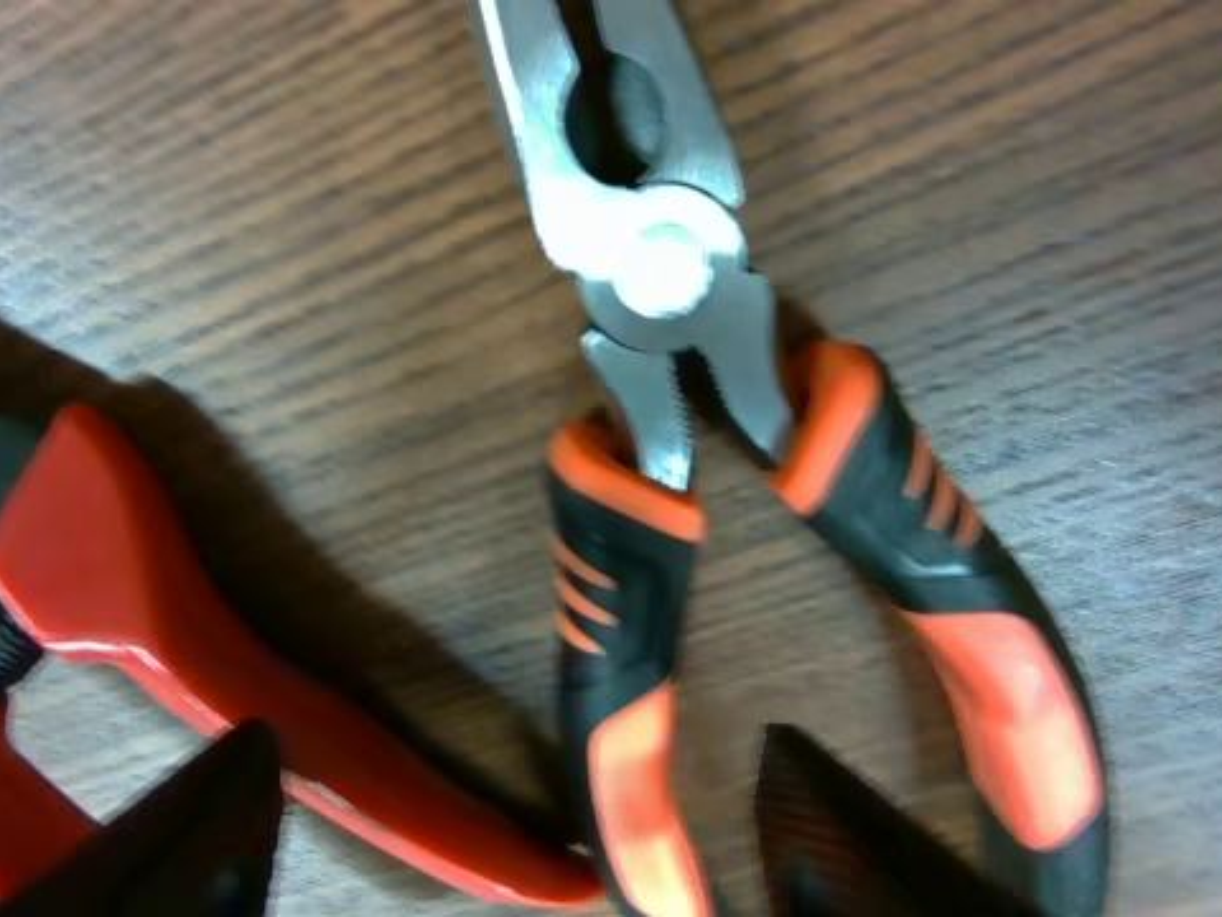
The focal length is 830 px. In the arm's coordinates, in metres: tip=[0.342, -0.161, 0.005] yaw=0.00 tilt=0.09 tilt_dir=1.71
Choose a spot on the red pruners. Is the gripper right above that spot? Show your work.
Red pruners: pixel (42, 561)
Spot straight below the gripper: (518, 666)
Error right in the picture ≈ -0.056 m
Error up in the picture ≈ 0.020 m
Picture right, in the arm's axes = (cos(yaw), sin(yaw)) = (cos(0.00), sin(0.00)) = (1.000, 0.000)
Picture up, in the arm's axes = (-sin(yaw), cos(yaw)) = (0.000, 1.000)
Move = error right · picture right + error up · picture up = -0.056 · (1.000, 0.000) + 0.020 · (0.000, 1.000) = (-0.056, 0.020) m
New position = tip + move = (0.342, -0.161) + (-0.056, 0.020) = (0.286, -0.141) m
Distance to move = √((-0.056)² + 0.020²) = 0.059 m
Lined up (within 0.02 m)? 0.059 ≥ 0.02, so no
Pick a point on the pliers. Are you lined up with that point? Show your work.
Pliers: pixel (617, 612)
Spot straight below the gripper: (518, 666)
Error right in the picture ≈ 0.011 m
Error up in the picture ≈ 0.018 m
Picture right, in the arm's axes = (cos(yaw), sin(yaw)) = (cos(0.00), sin(0.00)) = (1.000, 0.000)
Picture up, in the arm's axes = (-sin(yaw), cos(yaw)) = (0.000, 1.000)
Move = error right · picture right + error up · picture up = 0.011 · (1.000, 0.000) + 0.018 · (0.000, 1.000) = (0.011, 0.018) m
New position = tip + move = (0.342, -0.161) + (0.011, 0.018) = (0.353, -0.143) m
Distance to move = √(0.011² + 0.018²) = 0.021 m
Lined up (within 0.02 m)? 0.021 ≥ 0.02, so no
